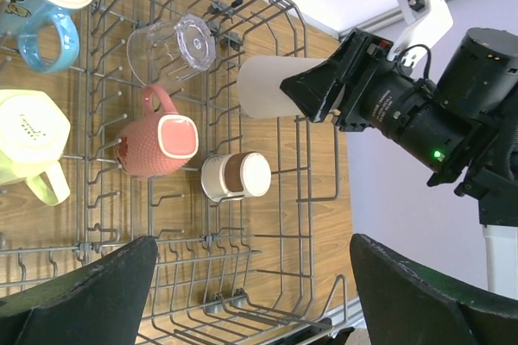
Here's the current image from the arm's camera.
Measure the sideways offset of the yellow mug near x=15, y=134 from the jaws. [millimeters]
180 millimeters left
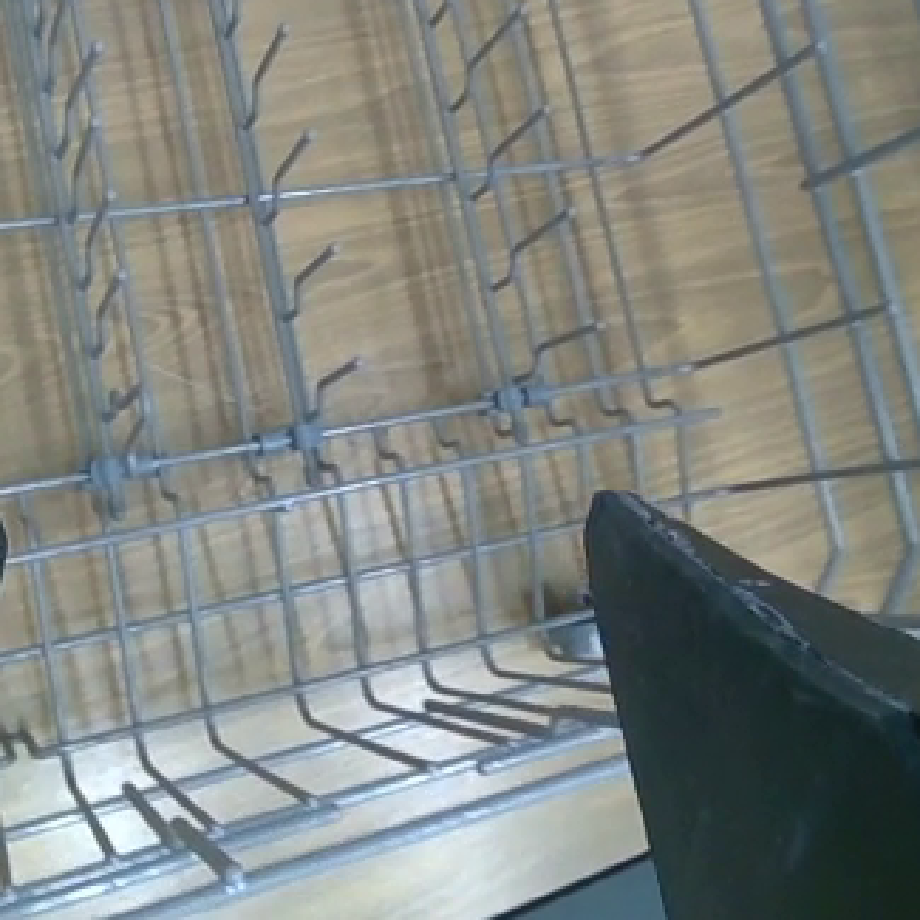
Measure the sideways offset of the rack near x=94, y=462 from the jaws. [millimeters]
82 millimeters left
